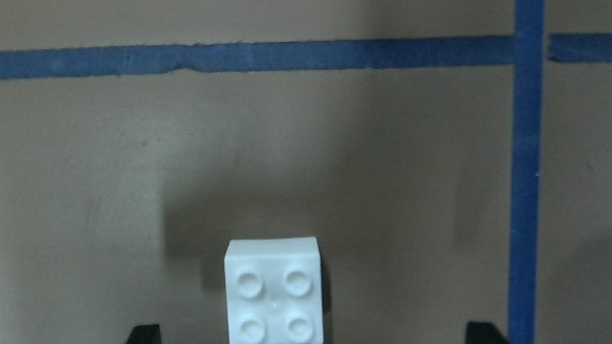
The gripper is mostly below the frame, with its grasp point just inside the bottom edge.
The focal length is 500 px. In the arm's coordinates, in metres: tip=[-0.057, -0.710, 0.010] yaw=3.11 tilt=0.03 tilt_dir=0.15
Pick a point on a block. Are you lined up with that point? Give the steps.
Block: pixel (272, 277)
Where the gripper would land: (315, 328)
Gap right in the image: about -0.014 m
Gap up in the image: about 0.018 m
Image right, in the arm's axes = (cos(yaw), sin(yaw)) = (cos(3.11), sin(3.11)) = (-1.000, 0.032)
Image up, in the arm's axes = (-sin(yaw), cos(yaw)) = (-0.032, -1.000)
Move = gap right * image right + gap up * image up = -0.014 * (-1.000, 0.032) + 0.018 * (-0.032, -1.000) = (0.013, -0.018) m
New position = tip + move = (-0.057, -0.710) + (0.013, -0.018) = (-0.044, -0.728) m
Distance to move = sqrt(0.013^2 + (-0.018)^2) = 0.022 m
Lined up (within 0.02 m)? 0.022 >= 0.02, so no
